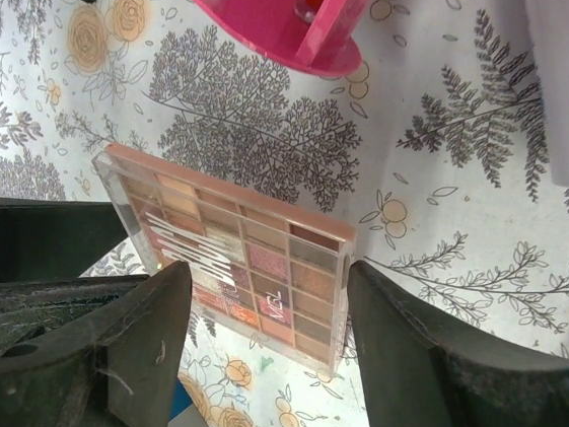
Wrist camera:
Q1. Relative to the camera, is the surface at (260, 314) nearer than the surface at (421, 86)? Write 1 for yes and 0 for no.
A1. 0

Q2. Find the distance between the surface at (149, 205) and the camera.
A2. 19.3 cm.

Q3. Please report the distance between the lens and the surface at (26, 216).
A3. 18.6 cm.

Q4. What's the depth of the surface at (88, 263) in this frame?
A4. 20.3 cm.

